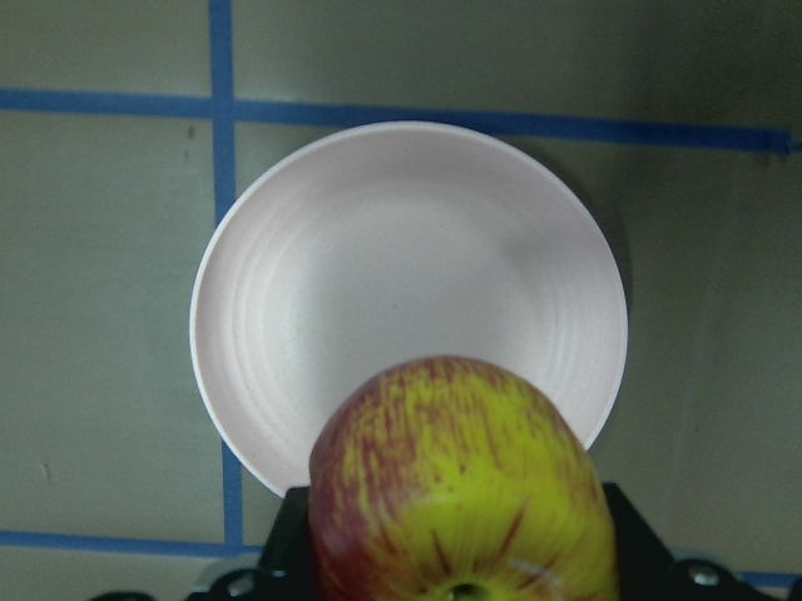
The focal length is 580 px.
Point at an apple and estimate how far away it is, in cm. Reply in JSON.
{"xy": [455, 488], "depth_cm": 11.0}
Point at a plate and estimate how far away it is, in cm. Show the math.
Position in the image: (396, 243)
Endpoints: (191, 331), (614, 264)
Size in pixels = √((614 - 191)² + (331 - 264)²) = 428 px
Real size ≈ 19.4 cm
Depth = focal length × real size / size in pixels = 580 × 19.4 / 428 = 26.3 cm
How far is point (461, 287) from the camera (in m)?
0.282
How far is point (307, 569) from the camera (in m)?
0.114
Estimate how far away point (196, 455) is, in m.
0.311
